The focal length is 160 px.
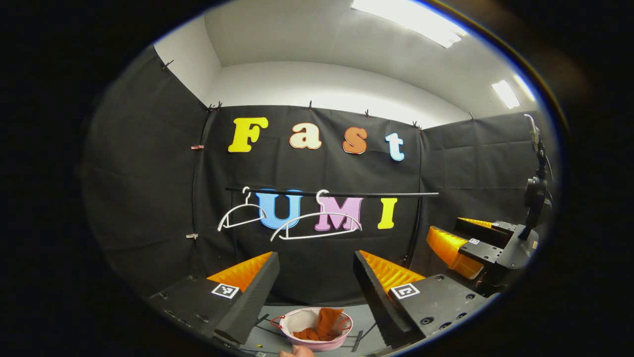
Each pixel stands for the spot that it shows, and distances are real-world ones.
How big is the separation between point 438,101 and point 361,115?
189.0cm

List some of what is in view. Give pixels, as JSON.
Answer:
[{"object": "orange-brown garment", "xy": [322, 325]}, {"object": "black rail", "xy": [376, 194]}, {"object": "black mount", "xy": [535, 198]}, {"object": "pink-rimmed laundry hamper", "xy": [342, 339]}]

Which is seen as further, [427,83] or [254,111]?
[427,83]

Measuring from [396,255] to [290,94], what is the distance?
81.51 inches

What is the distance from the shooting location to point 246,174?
39.85 inches

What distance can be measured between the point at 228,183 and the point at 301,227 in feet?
2.015

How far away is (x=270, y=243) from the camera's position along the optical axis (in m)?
0.967

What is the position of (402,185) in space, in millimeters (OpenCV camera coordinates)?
(707, 45, 1149)

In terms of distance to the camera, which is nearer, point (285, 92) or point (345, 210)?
point (345, 210)

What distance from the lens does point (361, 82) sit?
1.562 metres

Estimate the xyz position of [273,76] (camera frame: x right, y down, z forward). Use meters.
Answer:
(-0.512, -1.407, 1.460)

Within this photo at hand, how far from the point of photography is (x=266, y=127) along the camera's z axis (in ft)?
3.469

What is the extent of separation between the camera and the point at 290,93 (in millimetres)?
1469

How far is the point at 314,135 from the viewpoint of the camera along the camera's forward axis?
1.114 meters

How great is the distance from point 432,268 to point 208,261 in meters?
1.760

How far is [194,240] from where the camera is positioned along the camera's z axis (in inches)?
32.09

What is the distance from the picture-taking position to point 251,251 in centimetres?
94.4

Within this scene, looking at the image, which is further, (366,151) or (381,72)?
(381,72)
